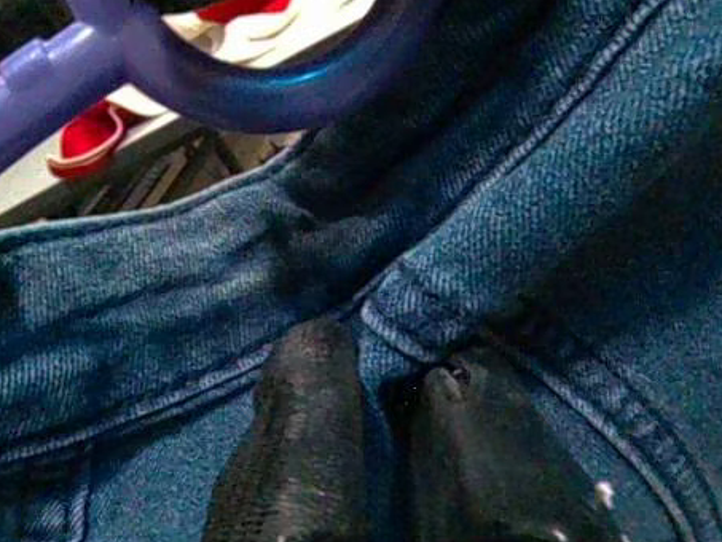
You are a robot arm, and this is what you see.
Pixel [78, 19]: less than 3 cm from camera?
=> No
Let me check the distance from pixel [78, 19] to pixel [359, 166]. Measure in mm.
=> 45 mm
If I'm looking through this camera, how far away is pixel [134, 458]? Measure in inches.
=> 3.9 in
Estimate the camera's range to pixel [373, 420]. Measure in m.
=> 0.087 m
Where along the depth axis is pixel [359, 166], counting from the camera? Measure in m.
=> 0.103 m
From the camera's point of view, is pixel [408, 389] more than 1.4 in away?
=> Yes
